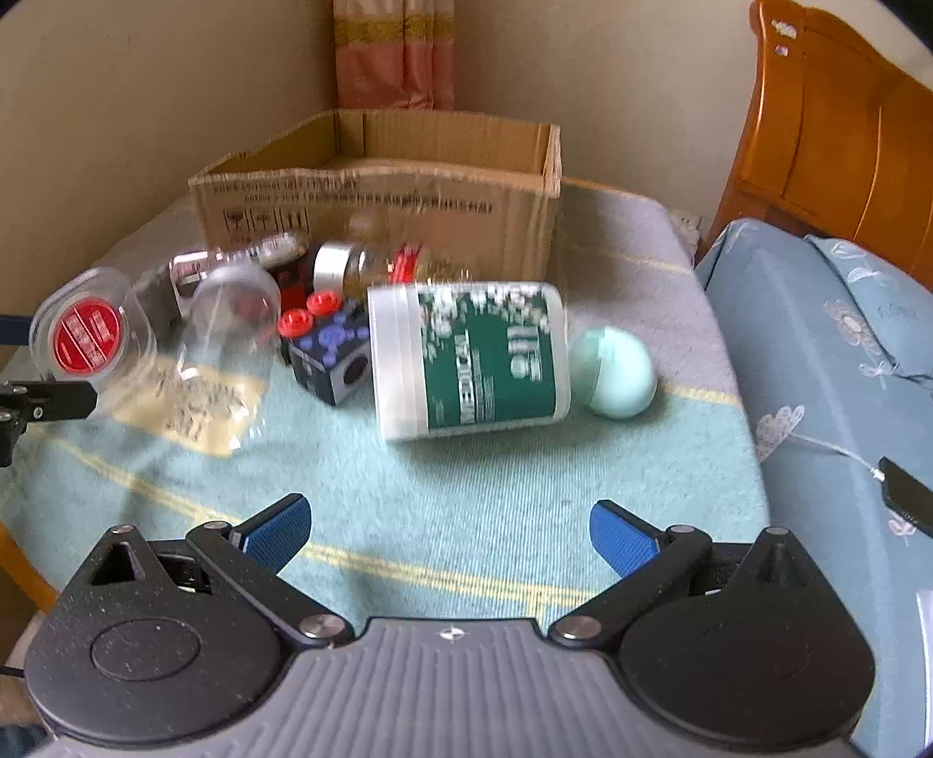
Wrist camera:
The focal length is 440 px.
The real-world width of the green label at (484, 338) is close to 5.4 centimetres.
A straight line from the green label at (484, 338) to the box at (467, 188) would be 10.4 centimetres long.
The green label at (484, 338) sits 17.4 centimetres from the camera.
